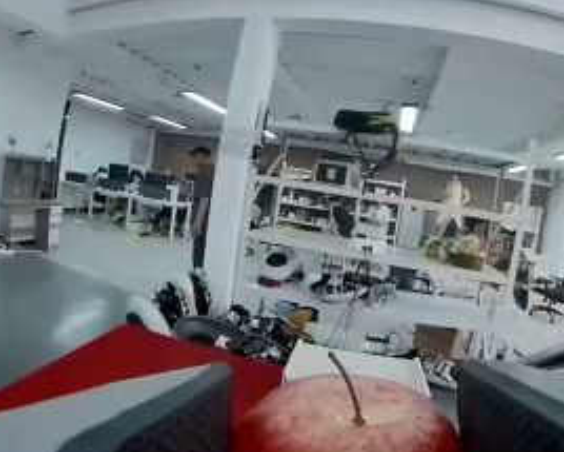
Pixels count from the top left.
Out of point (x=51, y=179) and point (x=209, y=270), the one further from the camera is point (x=51, y=179).
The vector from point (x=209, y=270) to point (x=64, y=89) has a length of 3.88 metres.
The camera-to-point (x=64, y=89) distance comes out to 4.12 metres.
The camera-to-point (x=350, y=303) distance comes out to 2.12 metres.
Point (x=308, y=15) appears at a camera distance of 2.04 metres.
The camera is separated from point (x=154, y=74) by 4.65 metres.
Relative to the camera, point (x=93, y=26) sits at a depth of 2.76 metres.
